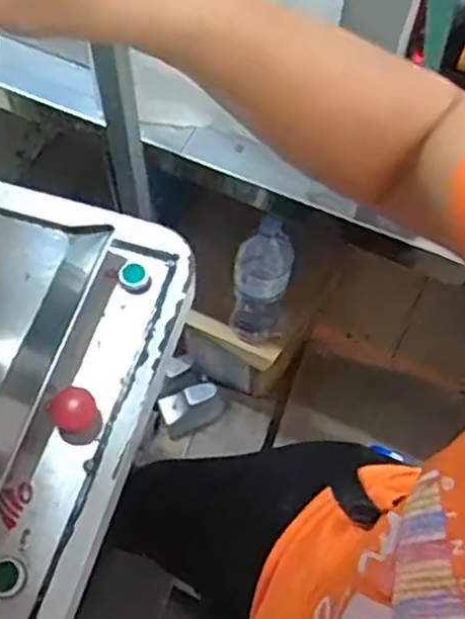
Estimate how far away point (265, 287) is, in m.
1.174
